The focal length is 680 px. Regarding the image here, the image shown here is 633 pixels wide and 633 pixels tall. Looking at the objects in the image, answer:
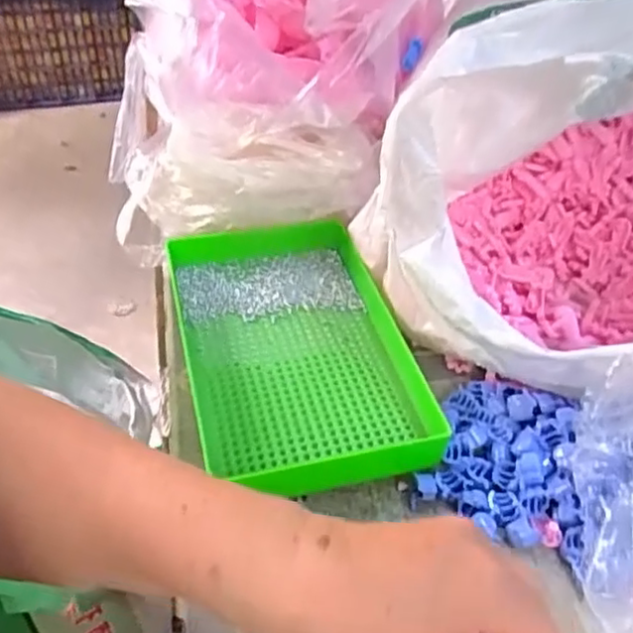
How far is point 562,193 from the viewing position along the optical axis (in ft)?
1.942

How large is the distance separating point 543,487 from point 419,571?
0.559 ft

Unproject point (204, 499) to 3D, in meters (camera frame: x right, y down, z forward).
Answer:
(-0.048, 0.078, 0.291)

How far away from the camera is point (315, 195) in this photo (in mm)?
545

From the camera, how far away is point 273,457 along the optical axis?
1.390ft

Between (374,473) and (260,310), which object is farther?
(260,310)

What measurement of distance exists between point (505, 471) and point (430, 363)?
123mm

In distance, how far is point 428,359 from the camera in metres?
0.512

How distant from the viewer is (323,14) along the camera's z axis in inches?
24.21

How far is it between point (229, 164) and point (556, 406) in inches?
12.35

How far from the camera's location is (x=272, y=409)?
45.2 cm

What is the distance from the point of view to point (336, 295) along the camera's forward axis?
21.19 inches

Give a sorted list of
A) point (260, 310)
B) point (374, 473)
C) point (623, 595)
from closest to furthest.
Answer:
point (623, 595) → point (374, 473) → point (260, 310)

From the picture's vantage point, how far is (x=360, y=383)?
0.471 m

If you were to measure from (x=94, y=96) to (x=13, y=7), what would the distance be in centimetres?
36.3

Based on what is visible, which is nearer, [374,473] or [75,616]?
[374,473]

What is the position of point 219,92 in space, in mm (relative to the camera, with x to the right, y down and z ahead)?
(-89, -205, 629)

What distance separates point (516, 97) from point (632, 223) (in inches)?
6.83

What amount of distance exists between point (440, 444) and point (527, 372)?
0.257 ft

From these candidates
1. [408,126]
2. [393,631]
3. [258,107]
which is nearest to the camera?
[393,631]

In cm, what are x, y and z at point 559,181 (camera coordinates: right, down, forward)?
(21.2, -11.8, 58.9)

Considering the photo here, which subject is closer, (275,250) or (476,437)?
(476,437)

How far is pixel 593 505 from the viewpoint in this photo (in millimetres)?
352
